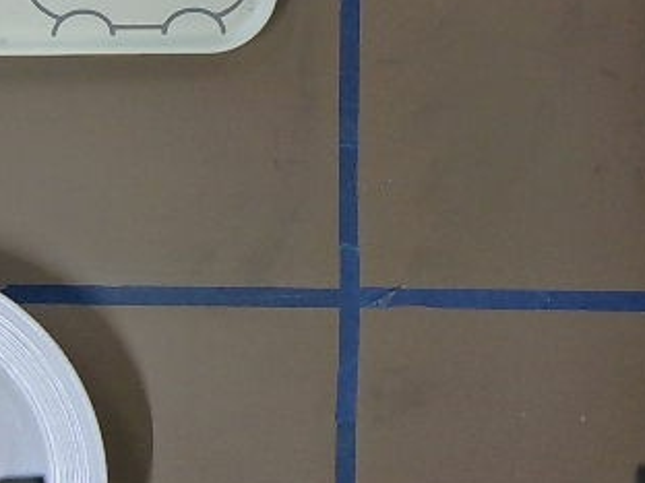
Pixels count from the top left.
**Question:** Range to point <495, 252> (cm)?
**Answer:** 49.7 cm.

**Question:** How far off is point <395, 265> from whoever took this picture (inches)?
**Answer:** 19.5 in.

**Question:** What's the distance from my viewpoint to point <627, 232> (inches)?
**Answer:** 19.6 in.

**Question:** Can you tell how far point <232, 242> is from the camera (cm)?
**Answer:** 49.1 cm.

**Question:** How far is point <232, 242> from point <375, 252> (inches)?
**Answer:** 2.9 in.

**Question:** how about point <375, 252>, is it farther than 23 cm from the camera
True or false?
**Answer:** True.

